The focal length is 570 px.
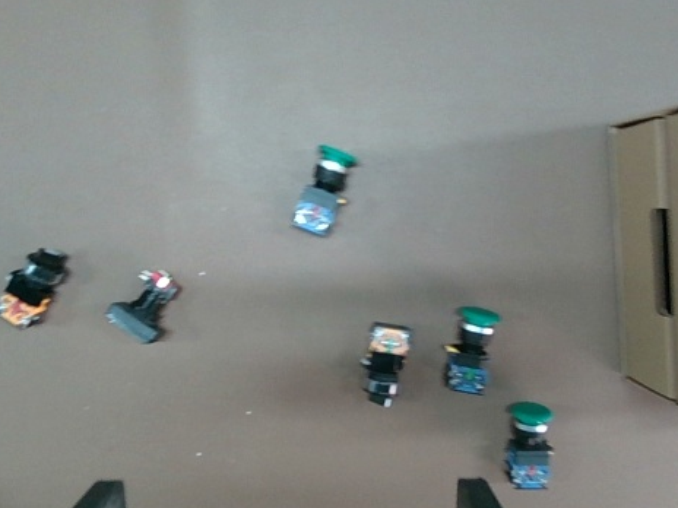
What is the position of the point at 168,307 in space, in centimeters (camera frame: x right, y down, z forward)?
(-16.6, 5.2, 54.6)

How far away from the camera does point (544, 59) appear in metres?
0.533

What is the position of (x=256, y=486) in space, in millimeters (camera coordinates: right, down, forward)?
(-84, 238, 560)

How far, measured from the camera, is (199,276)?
54.4 centimetres

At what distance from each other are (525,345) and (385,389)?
0.145 metres

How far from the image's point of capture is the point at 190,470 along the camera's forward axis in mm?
558

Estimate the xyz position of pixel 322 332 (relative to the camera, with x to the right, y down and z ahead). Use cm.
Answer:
(-1.7, 7.7, 54.9)

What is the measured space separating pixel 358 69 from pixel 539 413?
36.7cm

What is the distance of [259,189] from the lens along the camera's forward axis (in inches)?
21.23

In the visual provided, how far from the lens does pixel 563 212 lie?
1.778 ft

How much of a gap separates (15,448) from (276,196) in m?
0.373

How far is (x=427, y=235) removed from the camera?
1.781ft

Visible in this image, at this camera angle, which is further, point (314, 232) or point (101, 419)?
point (101, 419)

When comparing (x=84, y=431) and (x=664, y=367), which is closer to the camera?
(x=664, y=367)

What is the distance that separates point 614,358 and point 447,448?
0.610ft

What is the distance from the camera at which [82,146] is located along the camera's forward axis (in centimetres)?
53.6

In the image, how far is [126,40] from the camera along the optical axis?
1.738ft

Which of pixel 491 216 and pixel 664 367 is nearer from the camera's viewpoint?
pixel 664 367

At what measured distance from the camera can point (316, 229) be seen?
517 mm

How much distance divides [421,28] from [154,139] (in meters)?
0.268

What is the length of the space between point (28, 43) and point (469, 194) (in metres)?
0.436
